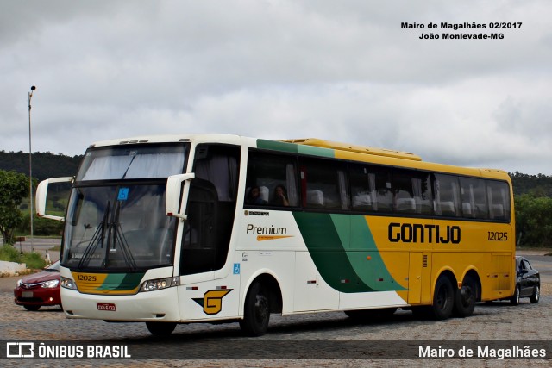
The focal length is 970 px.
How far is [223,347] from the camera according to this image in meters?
15.3

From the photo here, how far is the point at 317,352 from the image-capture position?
14.7m

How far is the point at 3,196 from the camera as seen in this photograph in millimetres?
60156

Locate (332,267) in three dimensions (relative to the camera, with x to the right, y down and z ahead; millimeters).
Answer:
(1126, 1668, 19391)

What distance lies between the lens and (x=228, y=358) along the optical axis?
13.7 meters

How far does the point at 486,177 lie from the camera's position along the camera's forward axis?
2572cm

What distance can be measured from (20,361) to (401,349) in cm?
582

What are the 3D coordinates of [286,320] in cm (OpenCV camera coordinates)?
(26, 324, 2314)

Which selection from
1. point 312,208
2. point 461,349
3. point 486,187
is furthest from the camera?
point 486,187

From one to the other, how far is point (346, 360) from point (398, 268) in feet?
27.2

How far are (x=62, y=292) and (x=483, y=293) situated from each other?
12671mm

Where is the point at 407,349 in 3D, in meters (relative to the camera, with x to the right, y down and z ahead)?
(2.07, 2.60, 15.29)

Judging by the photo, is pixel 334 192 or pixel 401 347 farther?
pixel 334 192

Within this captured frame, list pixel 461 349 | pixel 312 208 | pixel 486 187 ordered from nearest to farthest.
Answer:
pixel 461 349, pixel 312 208, pixel 486 187

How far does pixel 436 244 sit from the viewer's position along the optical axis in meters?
23.1

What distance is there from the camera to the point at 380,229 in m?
21.0

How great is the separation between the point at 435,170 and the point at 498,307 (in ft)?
23.4

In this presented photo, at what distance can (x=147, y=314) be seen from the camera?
50.3 ft

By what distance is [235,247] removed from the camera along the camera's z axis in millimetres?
16688

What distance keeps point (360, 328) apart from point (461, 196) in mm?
5743

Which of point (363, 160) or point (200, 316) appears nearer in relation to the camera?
point (200, 316)

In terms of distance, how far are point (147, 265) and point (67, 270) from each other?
158 centimetres
